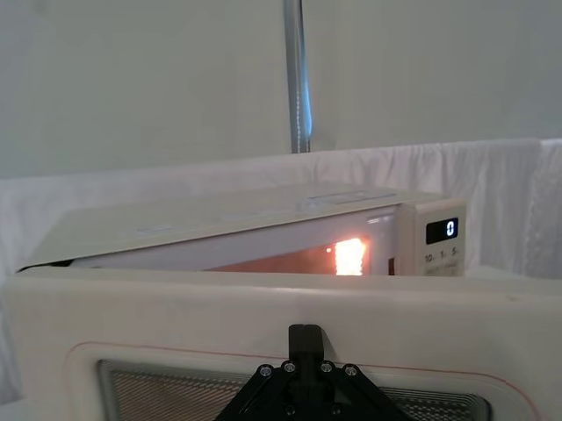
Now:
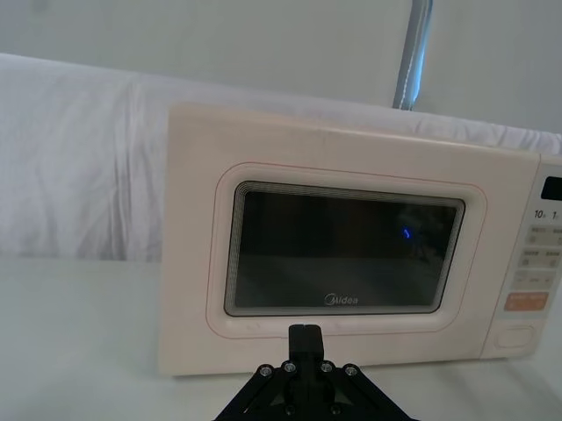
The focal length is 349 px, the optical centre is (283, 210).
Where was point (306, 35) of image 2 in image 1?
[189, 92]
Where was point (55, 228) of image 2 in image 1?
out of view
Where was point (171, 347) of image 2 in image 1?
out of view
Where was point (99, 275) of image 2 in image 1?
out of view
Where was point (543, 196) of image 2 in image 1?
[428, 242]
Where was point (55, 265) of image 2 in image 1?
out of view
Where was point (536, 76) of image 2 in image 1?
[410, 91]
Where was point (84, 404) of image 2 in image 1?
out of view
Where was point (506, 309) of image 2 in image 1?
hidden
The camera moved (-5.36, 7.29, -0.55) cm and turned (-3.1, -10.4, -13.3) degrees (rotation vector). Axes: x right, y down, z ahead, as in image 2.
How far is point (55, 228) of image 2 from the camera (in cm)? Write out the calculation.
Same point in image 1: out of view, so can't triangulate
Depth by eye: about 59.4 cm
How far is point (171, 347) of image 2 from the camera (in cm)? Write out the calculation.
Same point in image 1: out of view, so can't triangulate
Depth by eye: about 30.1 cm
